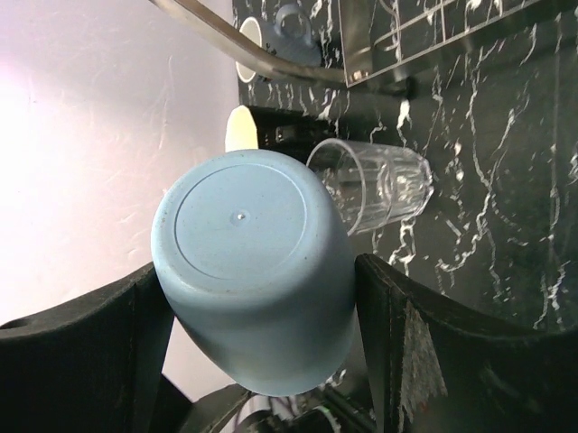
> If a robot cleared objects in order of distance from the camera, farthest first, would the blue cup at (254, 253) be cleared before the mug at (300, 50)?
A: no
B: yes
A
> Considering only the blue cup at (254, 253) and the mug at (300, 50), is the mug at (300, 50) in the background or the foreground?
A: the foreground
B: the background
B
